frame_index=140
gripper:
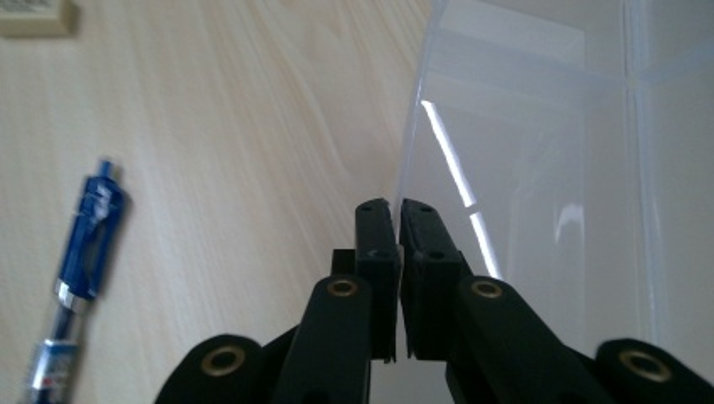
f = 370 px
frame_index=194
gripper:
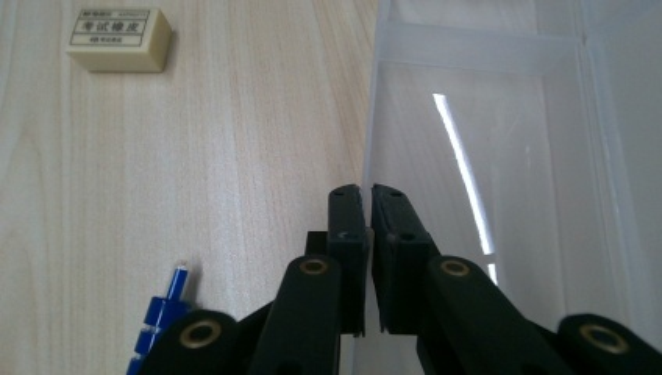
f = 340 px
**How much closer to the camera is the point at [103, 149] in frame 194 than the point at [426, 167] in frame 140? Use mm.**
65 millimetres

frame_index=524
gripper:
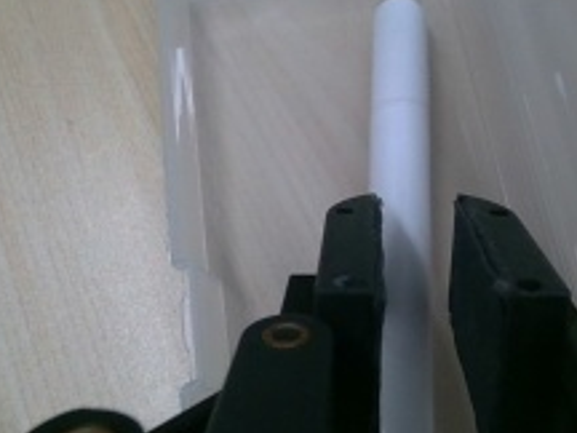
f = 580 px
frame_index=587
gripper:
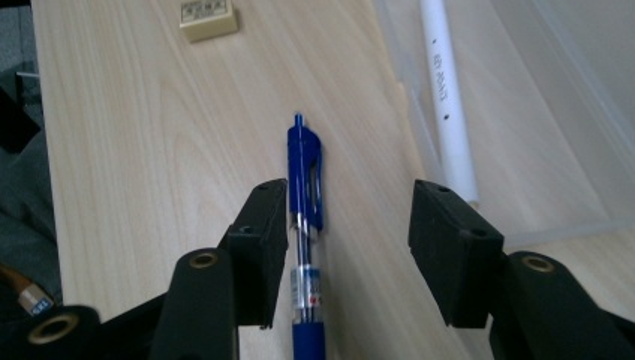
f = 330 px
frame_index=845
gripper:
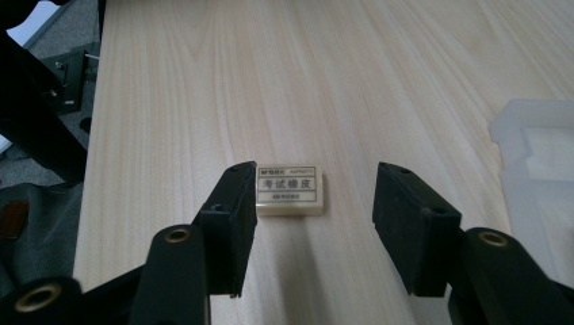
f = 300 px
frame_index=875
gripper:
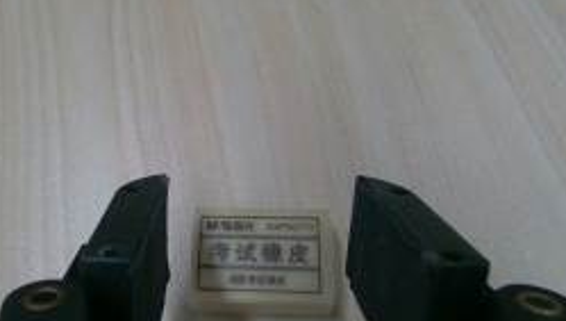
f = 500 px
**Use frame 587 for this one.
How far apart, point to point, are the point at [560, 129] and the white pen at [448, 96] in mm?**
57 millimetres

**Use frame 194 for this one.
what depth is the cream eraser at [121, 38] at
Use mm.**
128 millimetres

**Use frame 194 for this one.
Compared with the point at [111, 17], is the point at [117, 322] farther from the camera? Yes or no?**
No

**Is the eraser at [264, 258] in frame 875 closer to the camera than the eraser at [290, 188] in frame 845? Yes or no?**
Yes

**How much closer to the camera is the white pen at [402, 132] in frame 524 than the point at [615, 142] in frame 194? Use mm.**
23 millimetres

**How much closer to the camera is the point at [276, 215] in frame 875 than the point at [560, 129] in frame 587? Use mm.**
38 millimetres

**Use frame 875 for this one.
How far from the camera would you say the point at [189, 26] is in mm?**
156 millimetres

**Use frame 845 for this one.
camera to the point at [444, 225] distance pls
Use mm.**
67 millimetres

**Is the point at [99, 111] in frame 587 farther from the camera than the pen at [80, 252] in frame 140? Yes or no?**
Yes

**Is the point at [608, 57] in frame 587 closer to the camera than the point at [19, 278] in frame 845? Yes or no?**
Yes

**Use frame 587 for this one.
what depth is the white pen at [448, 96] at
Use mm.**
149 millimetres

